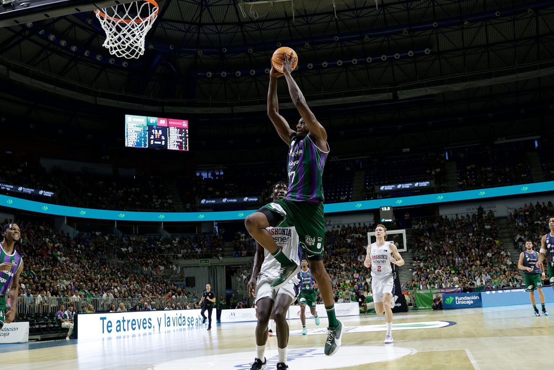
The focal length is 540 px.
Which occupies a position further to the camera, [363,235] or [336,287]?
[363,235]

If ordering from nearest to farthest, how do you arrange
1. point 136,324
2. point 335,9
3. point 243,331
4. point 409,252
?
point 243,331
point 136,324
point 335,9
point 409,252

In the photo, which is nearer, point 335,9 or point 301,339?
point 301,339

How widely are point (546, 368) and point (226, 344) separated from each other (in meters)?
7.99

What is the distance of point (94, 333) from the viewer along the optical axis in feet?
67.0

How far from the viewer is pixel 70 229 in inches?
1464

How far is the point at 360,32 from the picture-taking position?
3272cm

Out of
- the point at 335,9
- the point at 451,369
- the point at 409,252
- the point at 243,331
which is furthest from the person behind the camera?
the point at 409,252

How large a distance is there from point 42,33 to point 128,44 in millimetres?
15131

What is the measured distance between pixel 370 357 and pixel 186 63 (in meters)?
31.9

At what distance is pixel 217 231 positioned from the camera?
44.3 metres

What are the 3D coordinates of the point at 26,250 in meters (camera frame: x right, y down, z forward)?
(-13.55, 3.53, 28.45)

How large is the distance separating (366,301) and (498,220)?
14828 millimetres

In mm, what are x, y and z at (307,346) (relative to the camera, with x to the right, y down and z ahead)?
(587, 3132, 10461)

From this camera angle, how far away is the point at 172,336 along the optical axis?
63.0ft

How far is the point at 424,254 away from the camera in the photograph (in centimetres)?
3770

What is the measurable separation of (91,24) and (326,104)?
53.4ft

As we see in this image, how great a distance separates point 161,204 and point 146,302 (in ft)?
45.8

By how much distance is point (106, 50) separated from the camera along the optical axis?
105 ft

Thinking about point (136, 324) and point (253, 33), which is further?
point (253, 33)

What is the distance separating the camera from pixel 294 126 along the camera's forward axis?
147ft

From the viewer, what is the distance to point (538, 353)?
23.4 ft

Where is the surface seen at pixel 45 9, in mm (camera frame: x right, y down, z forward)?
(-2900, -2191, 6632)
